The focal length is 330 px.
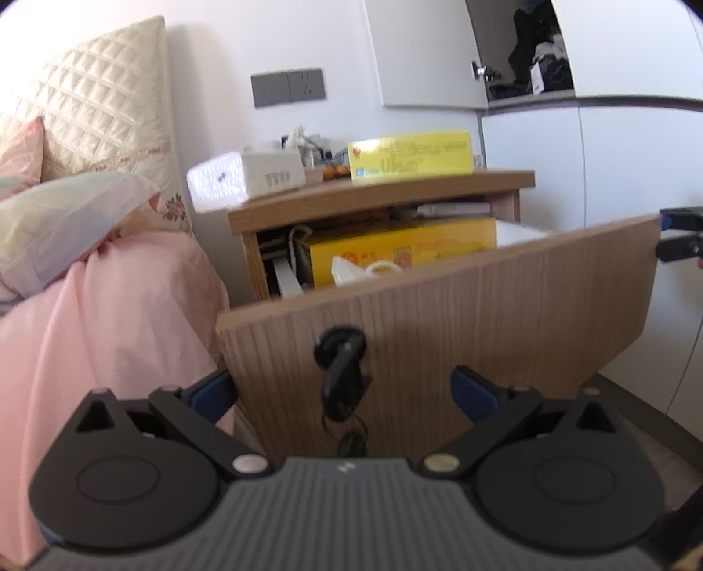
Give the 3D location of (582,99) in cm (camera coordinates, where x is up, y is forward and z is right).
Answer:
(43.5, 49.2, 52.9)

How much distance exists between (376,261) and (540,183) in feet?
2.074

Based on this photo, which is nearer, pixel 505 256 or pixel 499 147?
pixel 505 256

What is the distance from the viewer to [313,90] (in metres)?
0.676

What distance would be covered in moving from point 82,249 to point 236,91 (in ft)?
1.813

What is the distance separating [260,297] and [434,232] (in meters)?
0.221

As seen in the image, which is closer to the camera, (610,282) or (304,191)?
(610,282)

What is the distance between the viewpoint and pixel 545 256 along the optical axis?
152 mm

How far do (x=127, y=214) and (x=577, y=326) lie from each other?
1.550 ft

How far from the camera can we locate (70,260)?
24.4cm

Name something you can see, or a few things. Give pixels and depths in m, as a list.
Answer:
- black handle (341, 347): 0.124 m
- nightstand drawer (505, 316): 0.152 m

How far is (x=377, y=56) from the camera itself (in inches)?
26.42

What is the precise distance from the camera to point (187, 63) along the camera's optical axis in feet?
1.806

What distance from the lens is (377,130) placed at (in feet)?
2.496

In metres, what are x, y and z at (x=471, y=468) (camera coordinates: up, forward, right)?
(-0.038, 0.058, 0.026)

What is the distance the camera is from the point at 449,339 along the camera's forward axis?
0.145 metres

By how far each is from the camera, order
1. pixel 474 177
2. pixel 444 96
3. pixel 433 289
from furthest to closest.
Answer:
pixel 444 96 > pixel 474 177 > pixel 433 289

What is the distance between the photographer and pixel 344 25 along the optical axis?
0.633 metres
